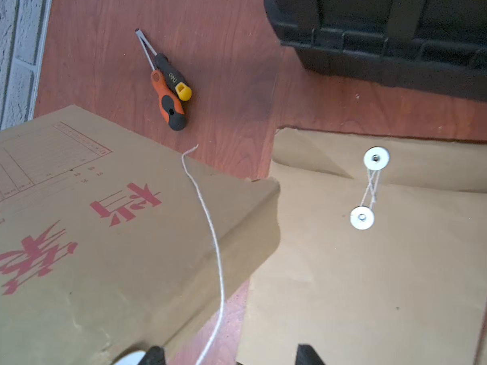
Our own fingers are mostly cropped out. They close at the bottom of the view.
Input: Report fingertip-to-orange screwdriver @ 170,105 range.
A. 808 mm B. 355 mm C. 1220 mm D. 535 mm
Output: B
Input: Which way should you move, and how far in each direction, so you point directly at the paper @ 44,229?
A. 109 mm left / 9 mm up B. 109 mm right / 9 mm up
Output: A
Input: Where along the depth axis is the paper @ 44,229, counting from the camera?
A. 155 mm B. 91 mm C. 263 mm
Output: A
